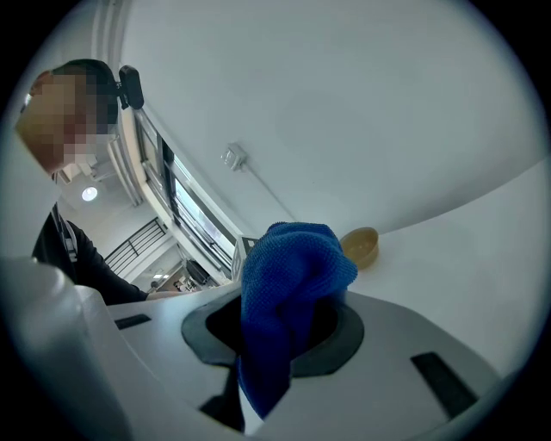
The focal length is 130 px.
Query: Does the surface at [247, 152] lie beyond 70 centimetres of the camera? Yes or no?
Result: No
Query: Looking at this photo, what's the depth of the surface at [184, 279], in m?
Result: The surface at [184, 279] is at a depth of 3.479 metres.
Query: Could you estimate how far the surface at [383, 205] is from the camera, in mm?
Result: Seen from the camera, the surface at [383, 205] lies at a depth of 309 millimetres.
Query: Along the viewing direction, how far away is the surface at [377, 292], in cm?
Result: The range from the camera to the surface at [377, 292] is 18.7 centimetres.
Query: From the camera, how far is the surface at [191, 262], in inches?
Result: From where the picture was taken, the surface at [191, 262] is about 125.6 inches away.
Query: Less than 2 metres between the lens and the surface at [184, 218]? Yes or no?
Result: No
